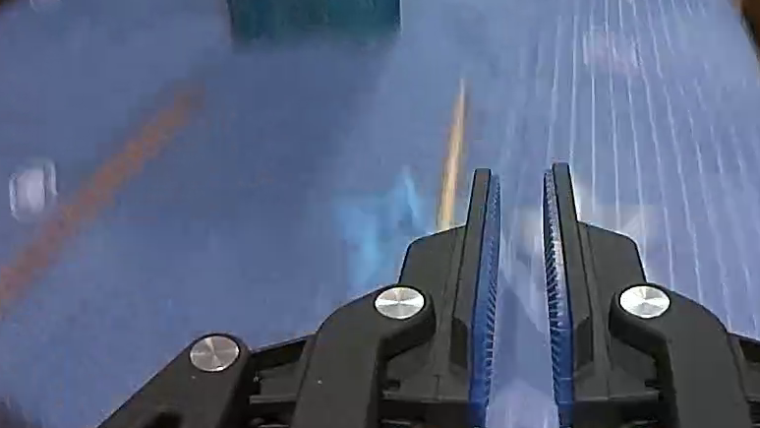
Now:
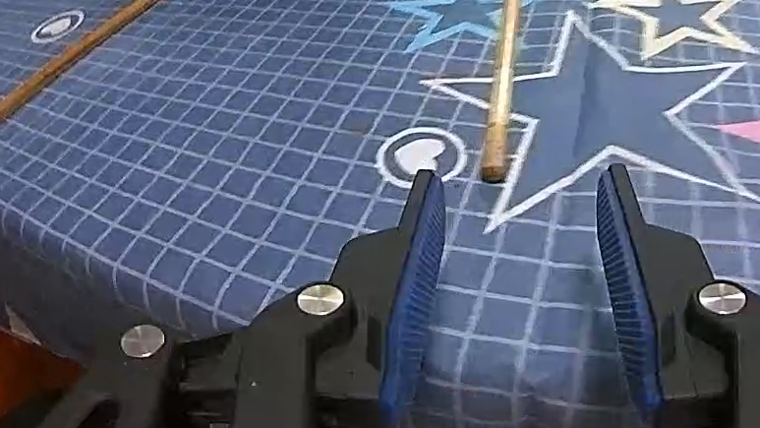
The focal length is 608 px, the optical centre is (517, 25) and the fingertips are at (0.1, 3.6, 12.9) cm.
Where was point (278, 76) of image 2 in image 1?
[239, 298]
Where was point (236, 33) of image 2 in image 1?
[196, 237]
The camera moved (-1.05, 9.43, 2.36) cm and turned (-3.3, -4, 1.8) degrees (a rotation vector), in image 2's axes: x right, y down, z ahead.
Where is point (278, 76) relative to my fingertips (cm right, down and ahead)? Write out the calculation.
Match in image 1: (239, 298)
Lens distortion: too large to triangulate
Estimated depth ≈ 22.8 cm
Right of the camera ≈ -9.5 cm
Down from the camera ≈ 2.0 cm
Offset = (right, down, depth) − fingertips = (-9.5, 2.0, 22.8) − (0.1, 3.6, 12.9) = (-9.6, -1.6, 9.9) cm
Is that point where the fingertips would close? no
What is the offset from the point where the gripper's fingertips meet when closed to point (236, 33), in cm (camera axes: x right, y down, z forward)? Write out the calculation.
Match in image 1: (196, 237)
Lens distortion: too large to triangulate
Estimated depth ≈ 26.0 cm
Right of the camera ≈ -13.0 cm
Down from the camera ≈ 0.4 cm
Offset = (right, down, depth) − fingertips = (-13.0, 0.4, 26.0) − (0.1, 3.6, 12.9) = (-13.1, -3.2, 13.1) cm
Is that point where the fingertips would close? no
